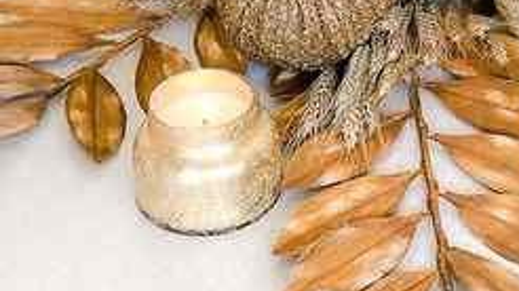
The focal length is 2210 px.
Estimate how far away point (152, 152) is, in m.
0.996
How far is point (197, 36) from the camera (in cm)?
113.4
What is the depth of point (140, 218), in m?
1.008
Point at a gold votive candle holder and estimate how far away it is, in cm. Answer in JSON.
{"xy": [207, 154], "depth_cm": 99.4}
